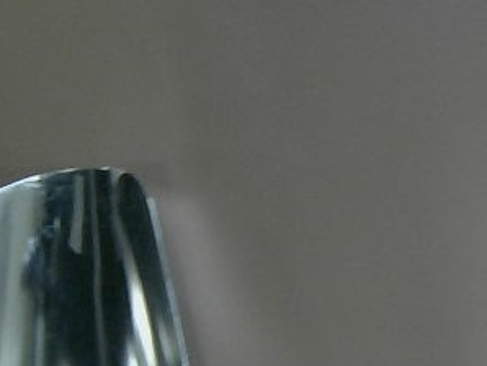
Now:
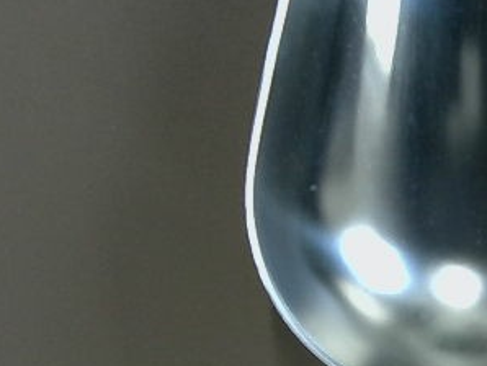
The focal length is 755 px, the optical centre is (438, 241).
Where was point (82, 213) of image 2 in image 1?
out of view
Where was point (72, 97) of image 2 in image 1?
out of view
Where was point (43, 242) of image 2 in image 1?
out of view
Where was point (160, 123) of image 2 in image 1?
out of view
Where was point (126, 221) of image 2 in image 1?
out of view
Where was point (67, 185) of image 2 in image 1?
out of view
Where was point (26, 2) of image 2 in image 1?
out of view
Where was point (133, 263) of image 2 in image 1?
out of view
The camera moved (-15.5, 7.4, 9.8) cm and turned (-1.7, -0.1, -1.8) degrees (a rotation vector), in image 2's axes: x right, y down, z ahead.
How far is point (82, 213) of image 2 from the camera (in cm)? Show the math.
Same point in image 1: out of view, so can't triangulate
Depth by eye ≈ 21.2 cm
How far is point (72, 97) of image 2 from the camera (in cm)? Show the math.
Same point in image 1: out of view, so can't triangulate
Depth by eye ≈ 20.9 cm
